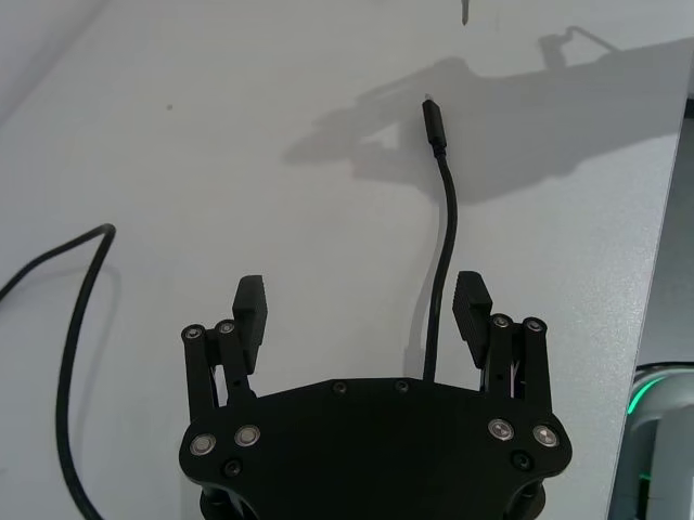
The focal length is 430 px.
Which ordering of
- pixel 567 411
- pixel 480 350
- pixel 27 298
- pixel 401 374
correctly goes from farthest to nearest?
pixel 27 298 → pixel 401 374 → pixel 567 411 → pixel 480 350

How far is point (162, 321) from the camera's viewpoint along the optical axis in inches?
9.65

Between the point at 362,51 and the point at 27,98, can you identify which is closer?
the point at 362,51

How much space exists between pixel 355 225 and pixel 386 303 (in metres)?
0.051

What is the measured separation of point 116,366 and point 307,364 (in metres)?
0.115

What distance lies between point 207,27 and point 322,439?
15.41 inches

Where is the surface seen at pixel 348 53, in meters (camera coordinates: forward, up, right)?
(0.309, 0.154, 0.001)

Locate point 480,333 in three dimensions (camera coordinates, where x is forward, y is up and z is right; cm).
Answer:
(14.8, -2.4, 4.6)

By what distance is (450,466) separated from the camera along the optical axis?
0.305 feet

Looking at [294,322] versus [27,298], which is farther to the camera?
[27,298]

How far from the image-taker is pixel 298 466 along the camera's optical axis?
9.4 cm

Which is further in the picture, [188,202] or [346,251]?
[188,202]

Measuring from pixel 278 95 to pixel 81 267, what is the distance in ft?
0.587

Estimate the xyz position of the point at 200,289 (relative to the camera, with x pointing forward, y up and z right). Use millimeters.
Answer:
(248, -14, -86)

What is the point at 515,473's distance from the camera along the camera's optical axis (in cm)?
9.1

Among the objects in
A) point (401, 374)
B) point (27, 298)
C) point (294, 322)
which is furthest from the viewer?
point (27, 298)

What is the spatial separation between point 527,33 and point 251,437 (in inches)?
11.47

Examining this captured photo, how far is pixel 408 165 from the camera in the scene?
24.9 cm

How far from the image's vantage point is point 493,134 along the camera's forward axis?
0.243m

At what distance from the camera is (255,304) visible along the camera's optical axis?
0.156m

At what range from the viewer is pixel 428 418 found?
104 mm

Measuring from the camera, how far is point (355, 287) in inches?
8.76

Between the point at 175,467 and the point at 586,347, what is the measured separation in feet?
0.645
